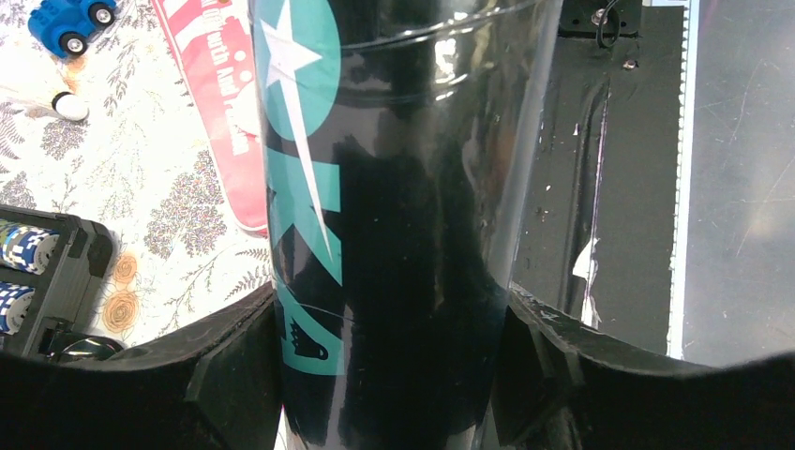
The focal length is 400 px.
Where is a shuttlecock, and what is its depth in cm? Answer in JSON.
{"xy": [34, 88], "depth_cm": 47.6}
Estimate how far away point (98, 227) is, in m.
0.38
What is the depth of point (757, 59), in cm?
34.0
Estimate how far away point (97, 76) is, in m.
0.47
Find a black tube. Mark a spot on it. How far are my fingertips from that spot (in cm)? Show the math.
Where the fingertips would meet: pixel (393, 280), depth ~ 14.9 cm
Black tube: pixel (404, 80), depth ~ 6.6 cm
Forward = object depth - fingertip depth = 6.6 - 14.9 = -8.3 cm
Right of the fingertips ~ 0.3 cm
Down from the fingertips ~ -4.3 cm
Total distance = sqrt(forward**2 + right**2 + down**2) = sqrt((-8.3)**2 + 0.3**2 + (-4.3)**2) = 9.4 cm
